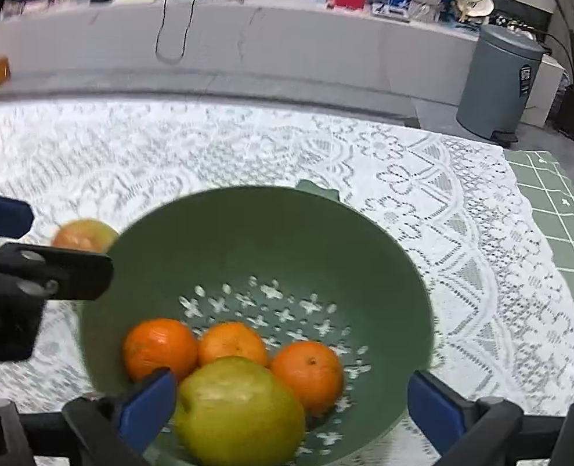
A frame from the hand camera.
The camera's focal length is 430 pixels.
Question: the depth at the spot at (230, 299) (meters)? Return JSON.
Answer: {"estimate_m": 0.327}

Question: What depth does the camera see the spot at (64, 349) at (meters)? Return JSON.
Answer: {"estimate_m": 0.283}

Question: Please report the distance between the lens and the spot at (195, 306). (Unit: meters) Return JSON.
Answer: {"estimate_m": 0.317}

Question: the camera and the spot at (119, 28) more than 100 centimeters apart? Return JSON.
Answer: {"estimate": true}

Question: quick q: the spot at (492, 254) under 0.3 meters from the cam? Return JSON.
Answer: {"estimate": false}

